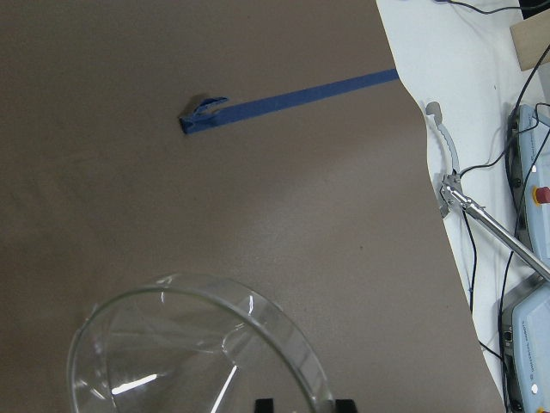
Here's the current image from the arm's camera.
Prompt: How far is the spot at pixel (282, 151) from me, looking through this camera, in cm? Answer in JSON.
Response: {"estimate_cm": 27.0}

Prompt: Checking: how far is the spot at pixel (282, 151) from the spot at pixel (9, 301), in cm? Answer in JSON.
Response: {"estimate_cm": 17.4}

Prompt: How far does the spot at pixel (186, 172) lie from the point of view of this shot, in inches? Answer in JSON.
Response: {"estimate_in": 8.9}

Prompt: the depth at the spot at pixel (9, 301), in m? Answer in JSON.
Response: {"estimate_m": 0.170}

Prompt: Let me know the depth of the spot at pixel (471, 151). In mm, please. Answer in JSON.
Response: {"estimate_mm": 638}

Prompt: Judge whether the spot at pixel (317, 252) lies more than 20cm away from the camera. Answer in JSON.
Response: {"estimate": true}

